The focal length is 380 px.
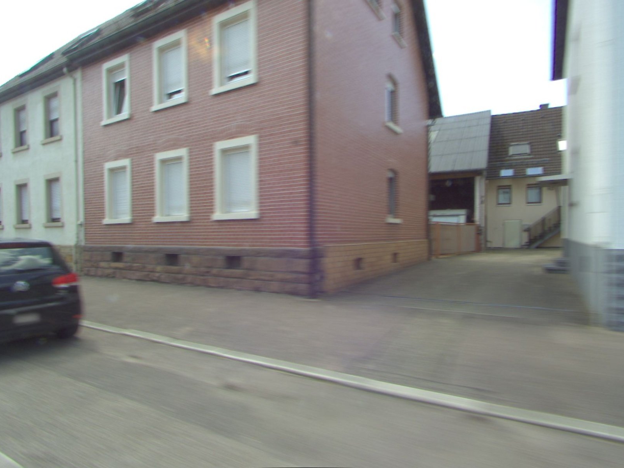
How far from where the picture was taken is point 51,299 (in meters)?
4.95

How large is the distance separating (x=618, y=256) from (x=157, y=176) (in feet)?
33.6

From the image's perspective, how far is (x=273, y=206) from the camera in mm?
8551

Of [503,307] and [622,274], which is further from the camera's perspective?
[503,307]

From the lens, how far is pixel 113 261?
1184 cm

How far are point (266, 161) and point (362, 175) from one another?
3.06 metres

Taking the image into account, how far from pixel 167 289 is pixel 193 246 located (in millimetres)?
1221

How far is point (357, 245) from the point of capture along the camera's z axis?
10.0 meters

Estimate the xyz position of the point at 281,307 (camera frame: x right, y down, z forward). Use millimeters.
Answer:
(-574, 1327, 7161)

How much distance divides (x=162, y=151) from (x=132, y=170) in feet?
4.83

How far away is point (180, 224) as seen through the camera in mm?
10180

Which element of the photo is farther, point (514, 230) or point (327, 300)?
point (514, 230)

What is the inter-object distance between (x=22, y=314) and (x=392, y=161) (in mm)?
10583

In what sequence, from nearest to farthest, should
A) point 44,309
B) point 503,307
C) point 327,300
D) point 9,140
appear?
point 44,309
point 503,307
point 327,300
point 9,140

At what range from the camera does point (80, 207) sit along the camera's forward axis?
12.8 metres

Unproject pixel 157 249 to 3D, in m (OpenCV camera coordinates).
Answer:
(-4.32, 0.43, 10.61)

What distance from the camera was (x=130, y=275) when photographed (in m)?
11.3

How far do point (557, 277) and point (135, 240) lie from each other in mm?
11990

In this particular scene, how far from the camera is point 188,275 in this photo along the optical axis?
9965 millimetres

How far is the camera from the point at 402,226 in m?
13.6

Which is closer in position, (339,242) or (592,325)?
(592,325)

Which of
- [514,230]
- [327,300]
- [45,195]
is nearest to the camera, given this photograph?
[327,300]

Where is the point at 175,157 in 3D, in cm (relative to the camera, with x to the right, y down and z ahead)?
(-369, -198, 1034)
